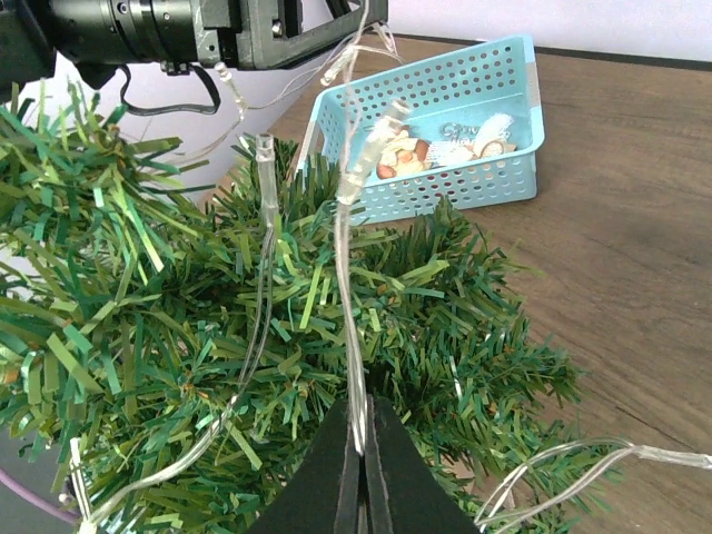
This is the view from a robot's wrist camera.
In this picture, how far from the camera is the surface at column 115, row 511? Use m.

0.126 m.

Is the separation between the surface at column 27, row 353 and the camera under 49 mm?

No.

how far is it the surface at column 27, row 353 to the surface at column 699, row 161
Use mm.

566 mm.

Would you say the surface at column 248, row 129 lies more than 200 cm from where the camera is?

No.

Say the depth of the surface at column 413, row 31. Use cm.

81.2 cm.

